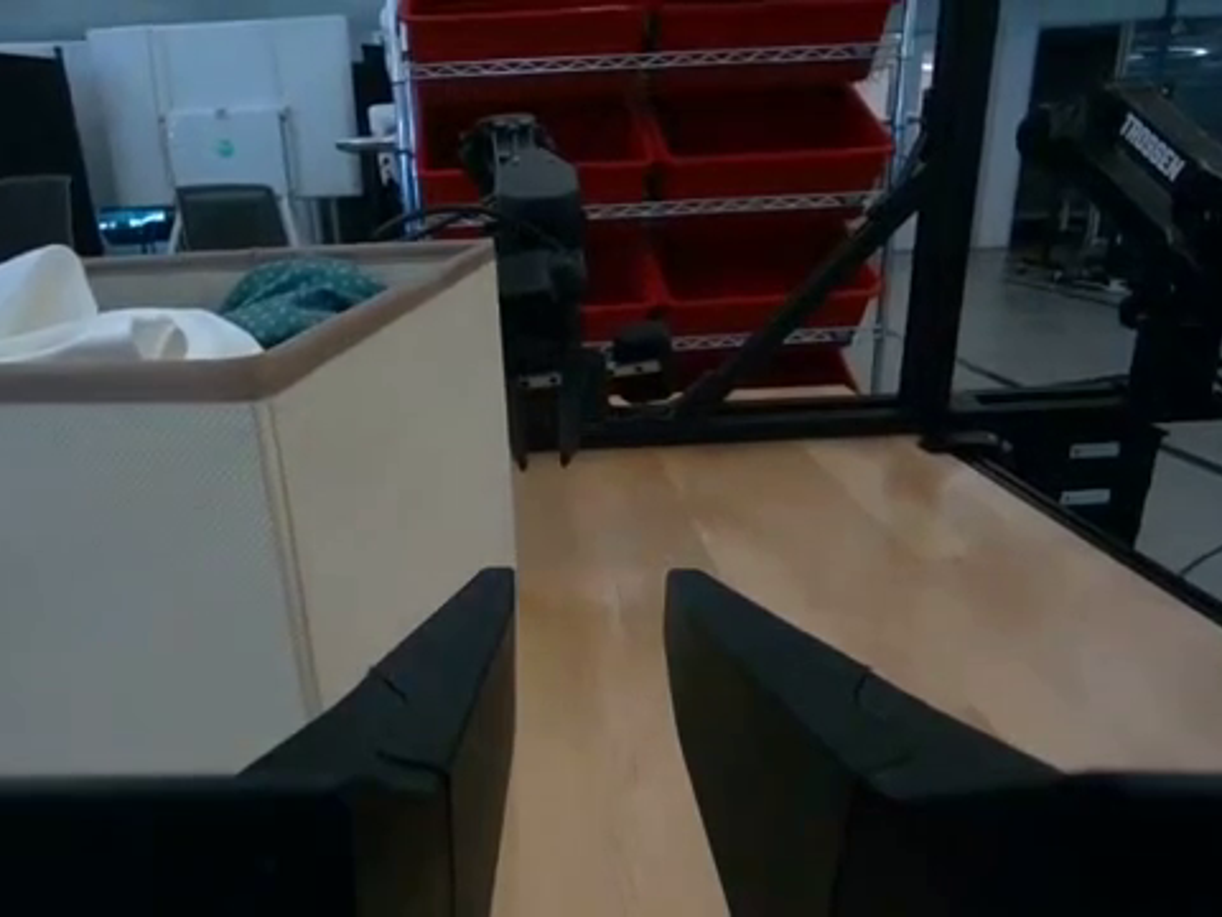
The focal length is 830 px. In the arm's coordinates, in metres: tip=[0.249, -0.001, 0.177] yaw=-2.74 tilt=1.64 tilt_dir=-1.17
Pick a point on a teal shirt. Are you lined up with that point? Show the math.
Teal shirt: pixel (296, 296)
Spot straight below the gripper: below the image
Offset right in the image ~ -0.127 m
Offset up in the image ~ 0.322 m
Image right, in the arm's axes = (cos(yaw), sin(yaw)) = (cos(-2.74), sin(-2.74)) = (-0.920, -0.391)
Image up, in the arm's axes = (-sin(yaw), cos(yaw)) = (0.391, -0.920)
Move = offset right * image right + offset up * image up = -0.127 * (-0.920, -0.391) + 0.322 * (0.391, -0.920) = (0.243, -0.247) m
Goal = tip + move = (0.249, -0.001) + (0.243, -0.247) = (0.492, -0.248) m
Distance to move = sqrt(0.243**2 + (-0.247)**2) = 0.346 m
Lined up (within 0.02 m)? 0.346 >= 0.02, so no
